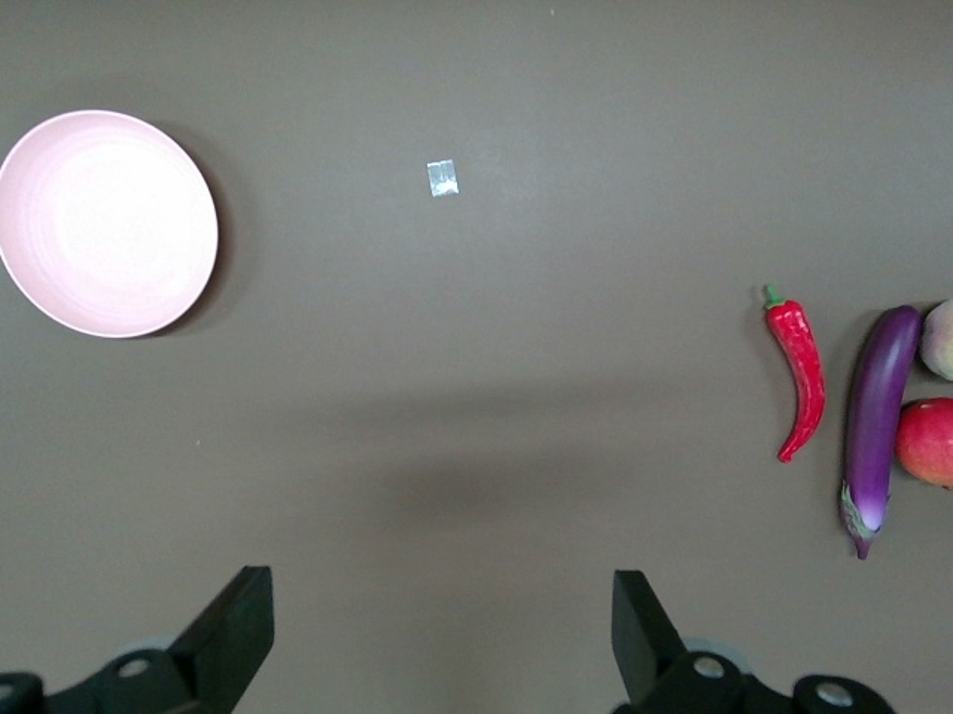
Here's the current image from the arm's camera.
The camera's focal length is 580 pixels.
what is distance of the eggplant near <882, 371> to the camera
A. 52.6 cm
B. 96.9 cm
A
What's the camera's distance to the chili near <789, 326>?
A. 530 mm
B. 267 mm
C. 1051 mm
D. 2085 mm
A
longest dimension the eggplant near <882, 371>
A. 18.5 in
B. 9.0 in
B
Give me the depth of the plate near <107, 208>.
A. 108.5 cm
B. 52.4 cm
B
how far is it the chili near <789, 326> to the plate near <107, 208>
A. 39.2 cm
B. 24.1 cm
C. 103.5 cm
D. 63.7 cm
D
